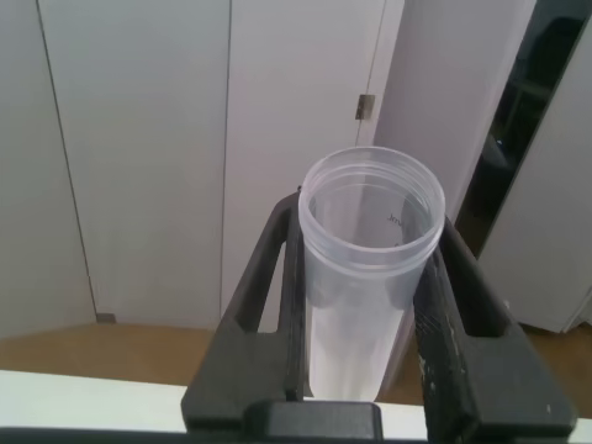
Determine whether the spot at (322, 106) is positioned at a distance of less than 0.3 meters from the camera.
no

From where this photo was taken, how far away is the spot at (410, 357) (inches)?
about 51.5 inches

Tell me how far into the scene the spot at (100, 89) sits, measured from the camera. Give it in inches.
about 37.5 inches

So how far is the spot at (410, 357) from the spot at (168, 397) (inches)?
about 43.4 inches

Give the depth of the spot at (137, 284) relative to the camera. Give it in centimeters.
about 126.5 centimeters

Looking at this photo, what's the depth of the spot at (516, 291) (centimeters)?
about 140.1 centimeters

